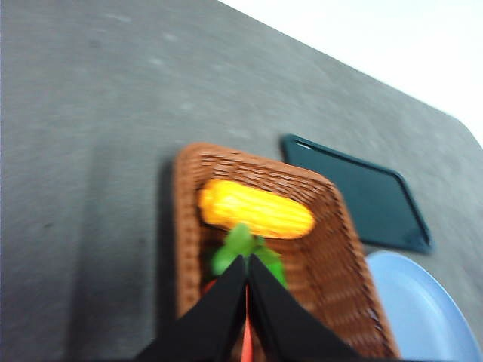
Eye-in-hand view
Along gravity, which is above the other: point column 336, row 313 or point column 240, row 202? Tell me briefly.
Point column 240, row 202 is higher.

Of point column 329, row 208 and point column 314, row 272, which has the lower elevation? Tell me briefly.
Point column 314, row 272 is lower.

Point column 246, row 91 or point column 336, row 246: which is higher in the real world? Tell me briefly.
Point column 336, row 246 is higher.

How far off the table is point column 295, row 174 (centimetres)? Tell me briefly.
It's 6.1 cm up.

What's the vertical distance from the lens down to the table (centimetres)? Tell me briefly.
It's 27.8 cm up.

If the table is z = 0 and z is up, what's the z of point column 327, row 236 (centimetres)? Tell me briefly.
Its height is 4.1 cm.

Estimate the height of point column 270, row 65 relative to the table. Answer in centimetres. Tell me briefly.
Its height is 0.0 cm.

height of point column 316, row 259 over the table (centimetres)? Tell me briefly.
Its height is 2.4 cm.

